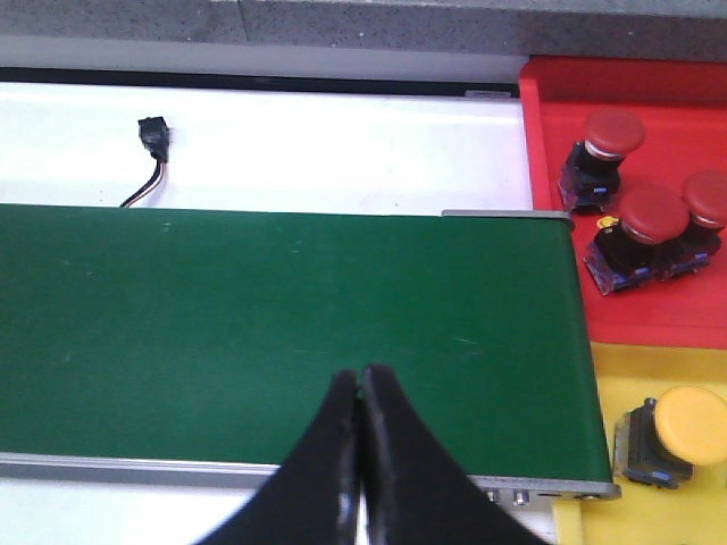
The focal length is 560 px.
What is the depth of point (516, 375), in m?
0.288
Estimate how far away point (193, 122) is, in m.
0.476
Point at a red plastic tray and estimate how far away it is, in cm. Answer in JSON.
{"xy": [677, 97], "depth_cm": 45.5}
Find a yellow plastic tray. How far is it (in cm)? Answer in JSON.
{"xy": [652, 516], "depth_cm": 31.1}
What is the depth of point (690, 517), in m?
0.310
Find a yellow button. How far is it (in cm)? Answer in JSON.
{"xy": [690, 413], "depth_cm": 26.6}
